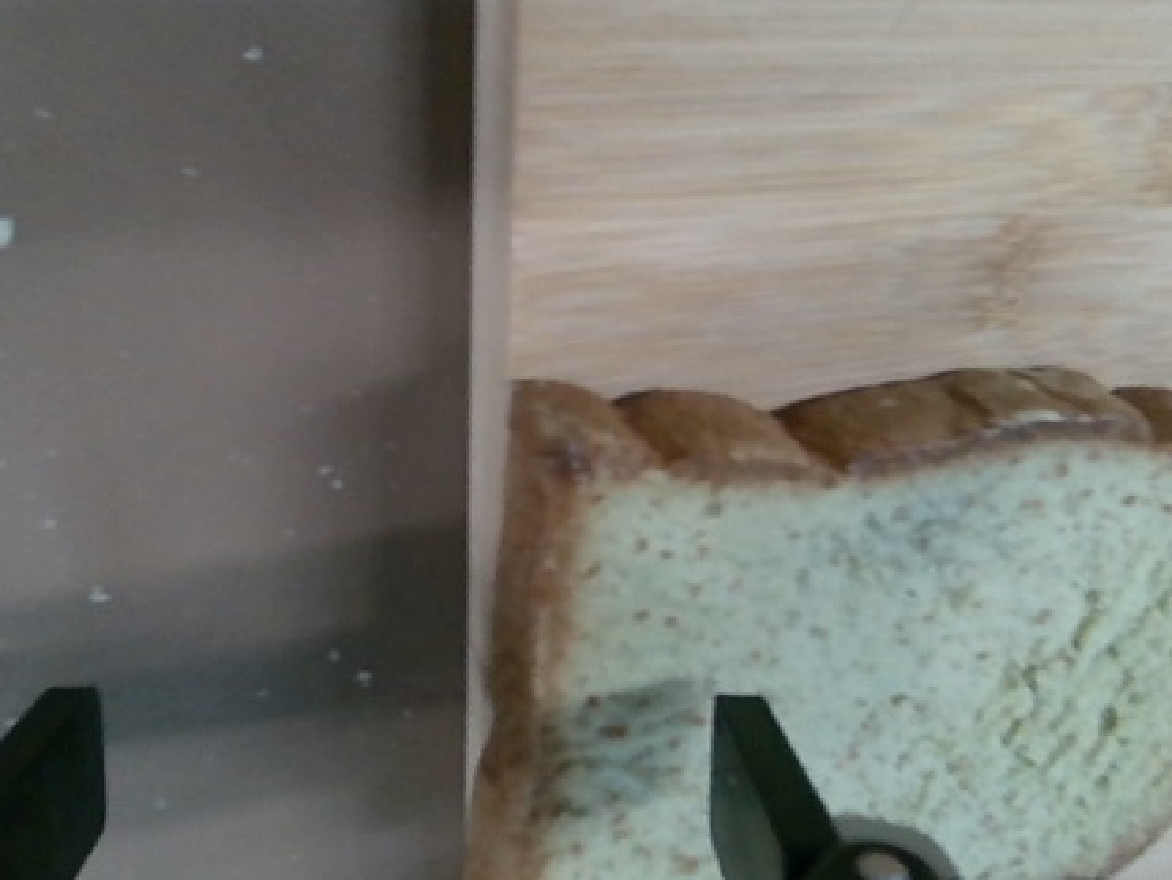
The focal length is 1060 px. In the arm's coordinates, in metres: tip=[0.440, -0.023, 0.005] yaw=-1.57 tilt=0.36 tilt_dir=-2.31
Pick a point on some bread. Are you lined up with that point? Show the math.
Bread: pixel (990, 584)
Where the gripper would land: (401, 673)
Error right in the picture ≈ 0.086 m
Error up in the picture ≈ 0.020 m
Picture right, in the arm's axes = (cos(yaw), sin(yaw)) = (cos(-1.57), sin(-1.57)) = (0.001, -1.000)
Picture up, in the arm's axes = (-sin(yaw), cos(yaw)) = (1.000, 0.001)
Move = error right · picture right + error up · picture up = 0.086 · (0.001, -1.000) + 0.020 · (1.000, 0.001) = (0.020, -0.086) m
New position = tip + move = (0.440, -0.023) + (0.020, -0.086) = (0.460, -0.109) m
Length of the move = √(0.020² + (-0.086)²) = 0.088 m
Lined up (within 0.02 m)? 0.088 ≥ 0.02, so no
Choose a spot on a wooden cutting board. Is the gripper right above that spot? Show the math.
Wooden cutting board: pixel (870, 88)
Where the gripper would land: (401, 673)
Error right in the picture ≈ 0.065 m
Error up in the picture ≈ 0.094 m
Picture right, in the arm's axes = (cos(yaw), sin(yaw)) = (cos(-1.57), sin(-1.57)) = (0.001, -1.000)
Picture up, in the arm's axes = (-sin(yaw), cos(yaw)) = (1.000, 0.001)
Move = error right · picture right + error up · picture up = 0.065 · (0.001, -1.000) + 0.094 · (1.000, 0.001) = (0.094, -0.065) m
New position = tip + move = (0.440, -0.023) + (0.094, -0.065) = (0.534, -0.088) m
Length of the move = √(0.094² + (-0.065)²) = 0.114 m
Lined up (within 0.02 m)? 0.114 ≥ 0.02, so no
